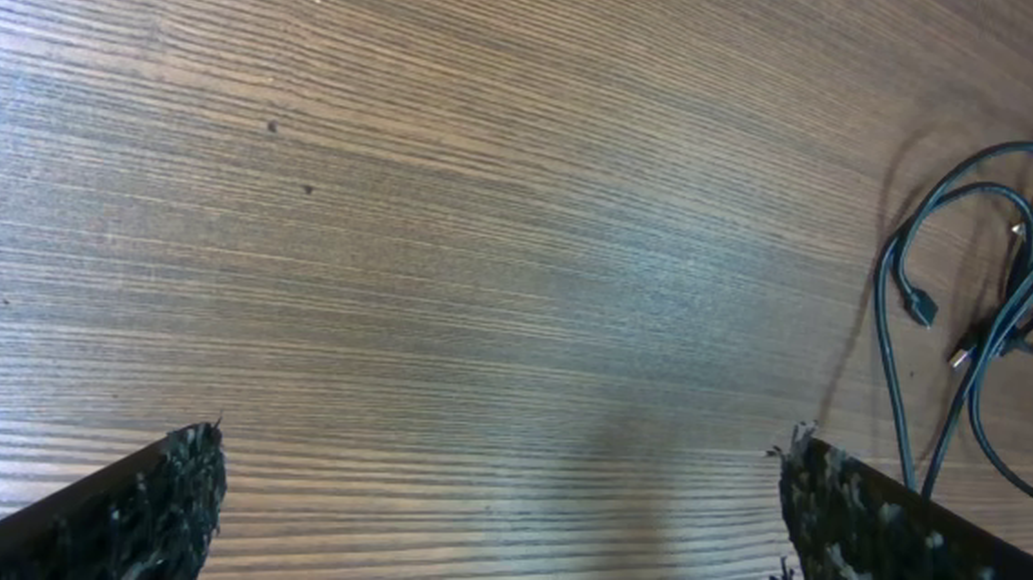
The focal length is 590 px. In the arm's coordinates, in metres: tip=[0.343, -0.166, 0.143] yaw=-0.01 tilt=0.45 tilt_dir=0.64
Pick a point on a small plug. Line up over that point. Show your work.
Small plug: pixel (921, 306)
Spot straight below the gripper: (370, 268)
Gap right in the image ≈ 0.328 m
Gap up in the image ≈ -0.046 m
Image right, in the arm's axes = (cos(yaw), sin(yaw)) = (cos(-0.01), sin(-0.01)) = (1.000, -0.010)
Image up, in the arm's axes = (-sin(yaw), cos(yaw)) = (0.010, 1.000)
Move = gap right × image right + gap up × image up = 0.328 × (1.000, -0.010) + (-0.046) × (0.010, 1.000) = (0.328, -0.049) m
Goal = tip + move = (0.343, -0.166) + (0.328, -0.049) = (0.671, -0.215) m
Distance to move = √(0.328² + (-0.049)²) = 0.332 m
Already lined up (within 0.02 m)? 0.332 ≥ 0.02, so no
